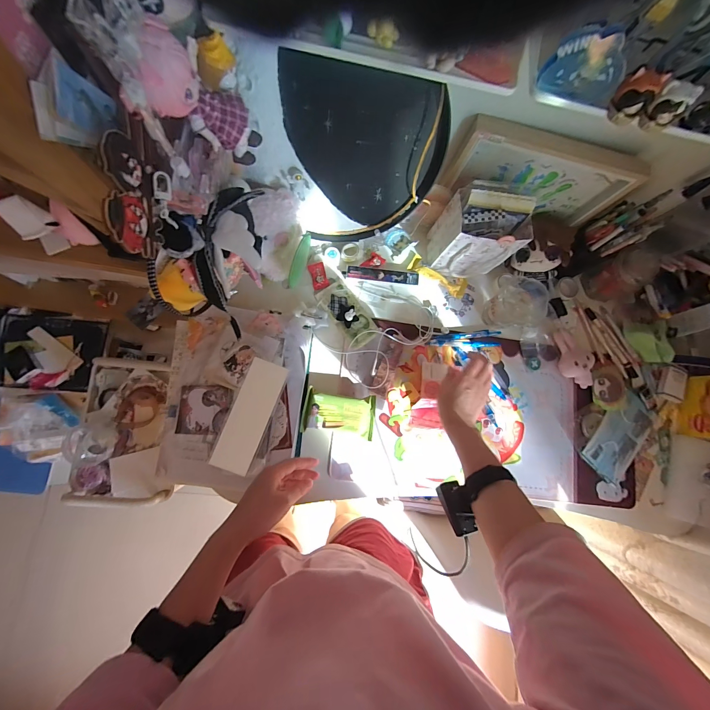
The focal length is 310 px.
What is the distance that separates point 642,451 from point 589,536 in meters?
0.278

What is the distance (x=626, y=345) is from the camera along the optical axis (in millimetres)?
645

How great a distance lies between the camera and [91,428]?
62.9cm

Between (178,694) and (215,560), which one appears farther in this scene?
(215,560)

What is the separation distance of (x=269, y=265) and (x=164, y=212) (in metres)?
0.273

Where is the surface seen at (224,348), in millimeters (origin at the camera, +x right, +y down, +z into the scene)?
(-217, -10, 526)

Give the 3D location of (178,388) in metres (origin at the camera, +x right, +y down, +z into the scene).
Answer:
(-0.291, 0.056, 0.519)

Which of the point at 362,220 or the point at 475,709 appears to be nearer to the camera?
the point at 475,709

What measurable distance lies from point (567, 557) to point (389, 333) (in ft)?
1.312

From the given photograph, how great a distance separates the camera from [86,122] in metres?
0.218

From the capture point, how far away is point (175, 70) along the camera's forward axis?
0.724 ft

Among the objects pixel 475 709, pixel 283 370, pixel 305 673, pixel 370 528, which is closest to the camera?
pixel 475 709

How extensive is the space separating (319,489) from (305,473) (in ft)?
0.337

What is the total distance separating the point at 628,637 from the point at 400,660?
0.168m

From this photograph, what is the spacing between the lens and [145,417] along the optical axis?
0.676 meters

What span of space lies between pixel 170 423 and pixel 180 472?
8.0 cm

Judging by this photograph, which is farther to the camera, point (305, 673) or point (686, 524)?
point (686, 524)

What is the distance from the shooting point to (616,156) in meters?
0.464

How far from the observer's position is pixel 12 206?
1.242 ft

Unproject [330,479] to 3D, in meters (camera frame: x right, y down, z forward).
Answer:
(-0.043, 0.217, 0.547)

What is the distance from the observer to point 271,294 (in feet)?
1.885

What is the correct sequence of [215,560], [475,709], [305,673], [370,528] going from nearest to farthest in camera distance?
[475,709] < [305,673] < [215,560] < [370,528]

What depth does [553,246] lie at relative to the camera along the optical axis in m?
0.581
